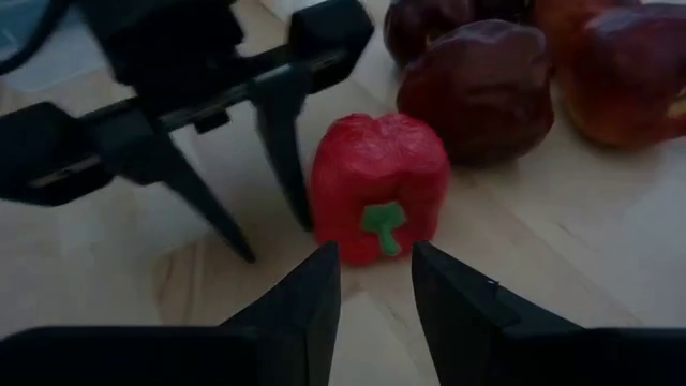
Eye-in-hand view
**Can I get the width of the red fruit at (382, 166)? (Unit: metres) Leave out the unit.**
0.059

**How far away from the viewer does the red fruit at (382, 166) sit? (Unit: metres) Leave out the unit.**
0.136

